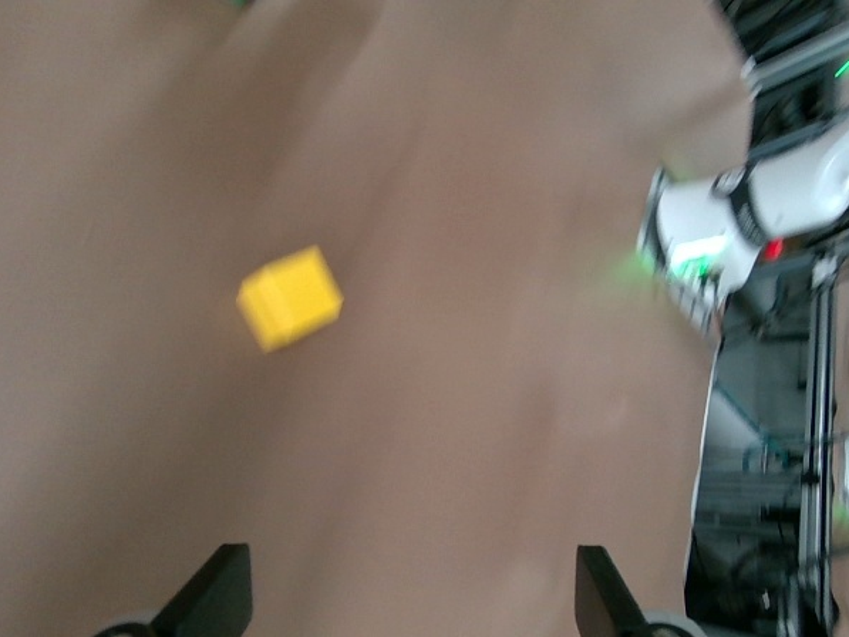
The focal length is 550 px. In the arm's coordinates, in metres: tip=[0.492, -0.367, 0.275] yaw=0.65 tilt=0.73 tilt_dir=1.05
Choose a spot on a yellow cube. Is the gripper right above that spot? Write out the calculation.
Yellow cube: at (290, 299)
Going straight down, the gripper lands at: (175, 497)
Error right in the image ≈ 0.066 m
Error up in the image ≈ 0.147 m
Image right, in the arm's axes = (cos(yaw), sin(yaw)) = (cos(0.65), sin(0.65)) = (0.796, 0.605)
Image up, in the arm's axes = (-sin(yaw), cos(yaw)) = (-0.605, 0.796)
Move = error right × image right + error up × image up = 0.066 × (0.796, 0.605) + 0.147 × (-0.605, 0.796) = (-0.036, 0.157) m
Target = tip + move = (0.492, -0.367) + (-0.036, 0.157) = (0.456, -0.210) m
Distance to move = √((-0.036)² + 0.157²) = 0.161 m
Lined up (within 0.02 m)? 0.161 ≥ 0.02, so no
